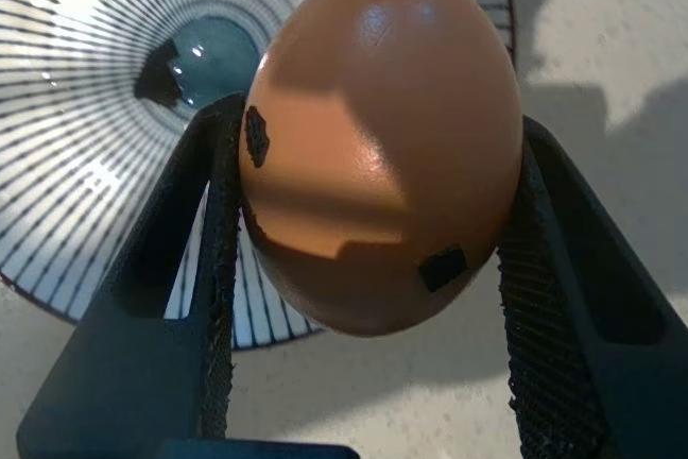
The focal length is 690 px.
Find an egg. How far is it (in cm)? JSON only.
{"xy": [382, 109], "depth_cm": 8.5}
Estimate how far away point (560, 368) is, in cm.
7.8
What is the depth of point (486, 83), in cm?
8.9
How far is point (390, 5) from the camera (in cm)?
8.8
